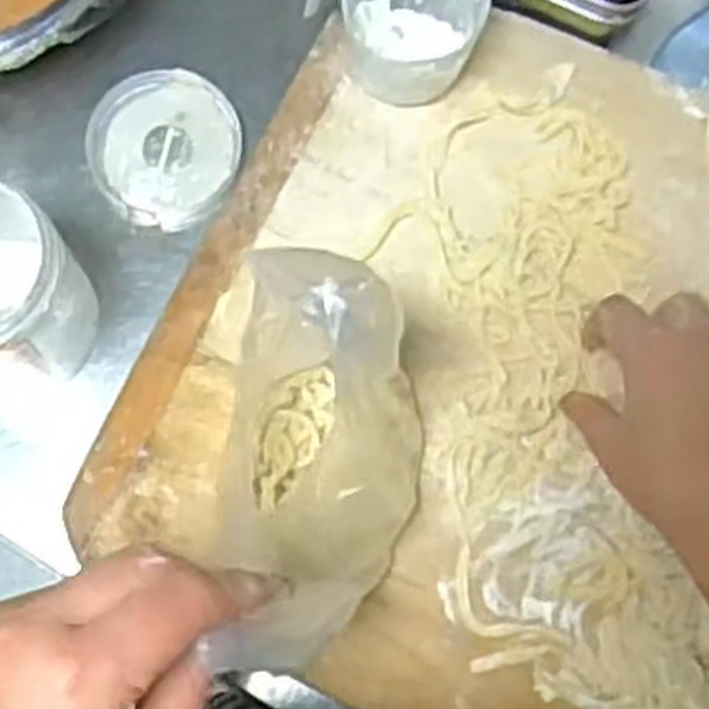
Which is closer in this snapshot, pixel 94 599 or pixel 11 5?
pixel 94 599

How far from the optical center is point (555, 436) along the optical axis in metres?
0.574

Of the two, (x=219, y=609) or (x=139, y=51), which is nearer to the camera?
(x=219, y=609)

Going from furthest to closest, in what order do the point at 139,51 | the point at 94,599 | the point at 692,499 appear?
the point at 139,51, the point at 692,499, the point at 94,599

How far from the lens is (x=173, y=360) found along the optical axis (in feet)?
1.890

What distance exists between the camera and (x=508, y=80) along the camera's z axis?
0.617 m

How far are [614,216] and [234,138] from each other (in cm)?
21.1

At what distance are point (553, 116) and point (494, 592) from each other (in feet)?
0.812

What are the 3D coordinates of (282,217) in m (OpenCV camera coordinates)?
(-0.038, -0.071, 0.597)

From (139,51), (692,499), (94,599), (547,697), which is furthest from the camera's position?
(139,51)

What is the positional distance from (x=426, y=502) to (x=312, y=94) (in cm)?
22.5

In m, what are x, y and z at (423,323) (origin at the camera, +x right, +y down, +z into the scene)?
(0.034, -0.016, 0.585)

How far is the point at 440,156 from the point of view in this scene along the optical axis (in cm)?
60.4

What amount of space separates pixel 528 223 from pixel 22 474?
0.297 meters

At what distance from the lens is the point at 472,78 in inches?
24.33

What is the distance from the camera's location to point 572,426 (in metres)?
0.571

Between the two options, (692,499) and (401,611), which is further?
(401,611)

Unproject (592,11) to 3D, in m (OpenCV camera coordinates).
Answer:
(0.124, -0.180, 0.608)

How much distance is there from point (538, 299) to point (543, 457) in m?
0.079

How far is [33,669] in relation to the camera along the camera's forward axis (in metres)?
0.310

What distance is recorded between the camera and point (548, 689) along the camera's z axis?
54.7 centimetres

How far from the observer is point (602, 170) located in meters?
0.598

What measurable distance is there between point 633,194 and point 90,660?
40.2cm
